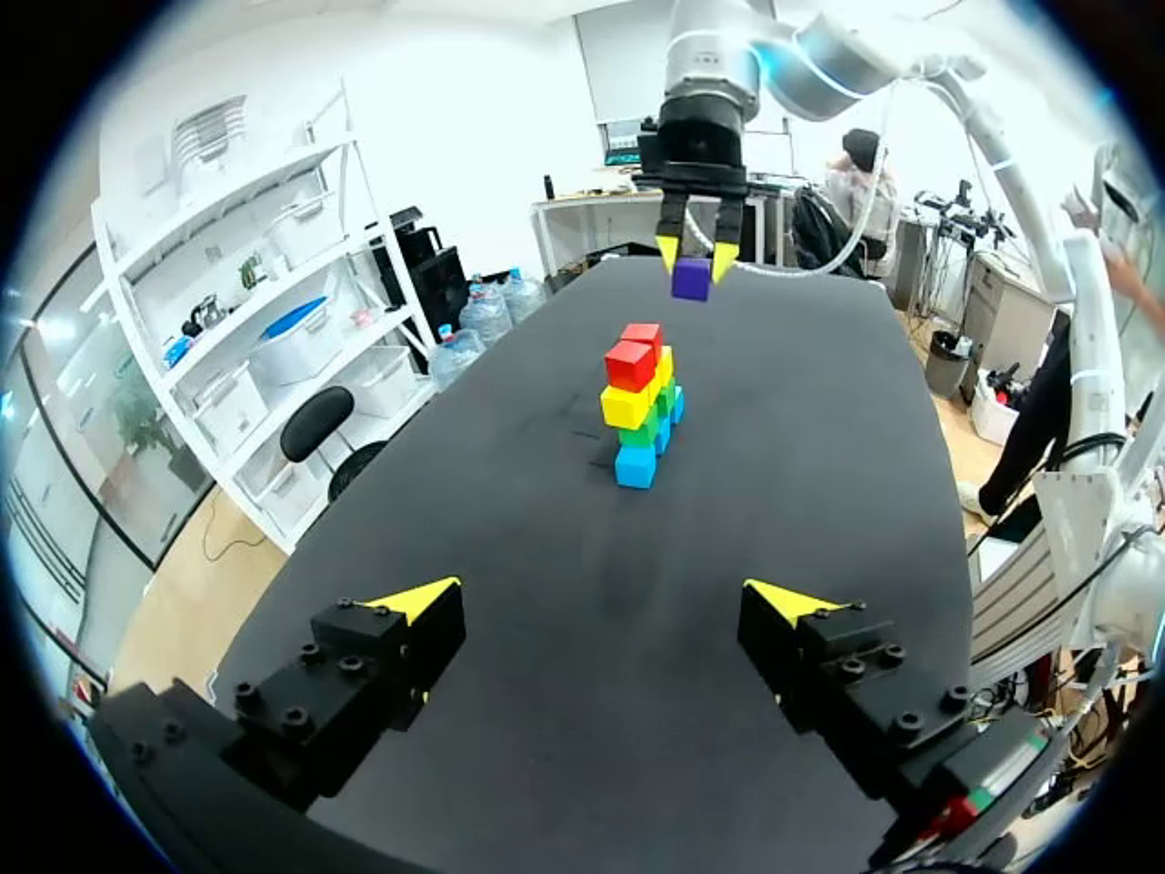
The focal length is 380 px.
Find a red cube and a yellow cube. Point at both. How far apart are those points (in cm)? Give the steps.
Red cube: at (628, 363), depth ≈ 30.0 cm
Yellow cube: at (625, 408), depth ≈ 31.4 cm
Offset in the image plane ≈ 3.5 cm
Depth offset = 31.4 - 30.0 = 1.4 cm
Total distance = √(offset in the image plane² + depth offset²) = √(3.5² + 1.4²) = 3.8 cm
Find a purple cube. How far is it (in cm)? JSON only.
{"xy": [694, 272], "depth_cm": 28.7}
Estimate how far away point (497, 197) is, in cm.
230.1
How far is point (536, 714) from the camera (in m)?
0.218
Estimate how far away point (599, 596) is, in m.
0.284
